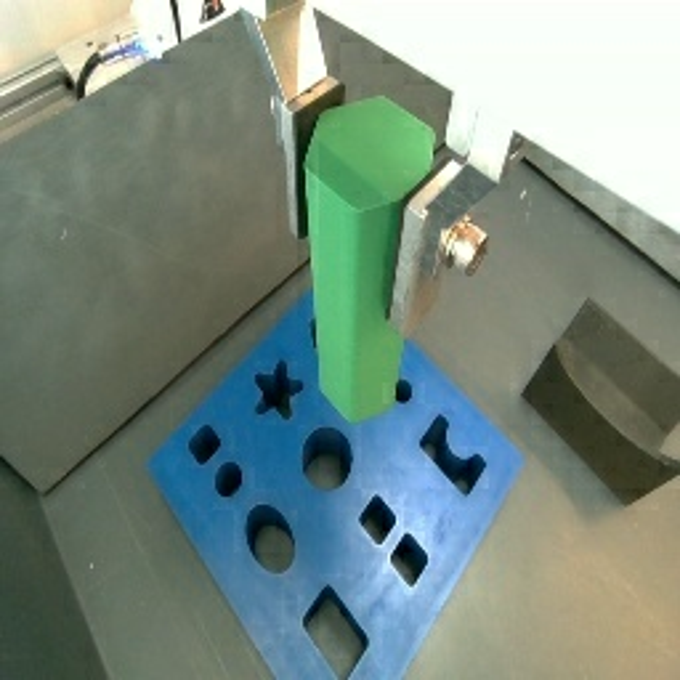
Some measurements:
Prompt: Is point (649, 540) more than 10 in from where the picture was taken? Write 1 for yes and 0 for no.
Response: 1

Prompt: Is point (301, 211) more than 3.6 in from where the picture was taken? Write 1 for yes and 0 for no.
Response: 1

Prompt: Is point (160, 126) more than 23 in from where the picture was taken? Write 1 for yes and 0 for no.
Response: 0

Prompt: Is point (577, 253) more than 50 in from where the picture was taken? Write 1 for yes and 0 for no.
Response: 0

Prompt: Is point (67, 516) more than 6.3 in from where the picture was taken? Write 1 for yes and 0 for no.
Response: 1

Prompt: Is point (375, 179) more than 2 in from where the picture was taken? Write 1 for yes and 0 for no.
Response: 1

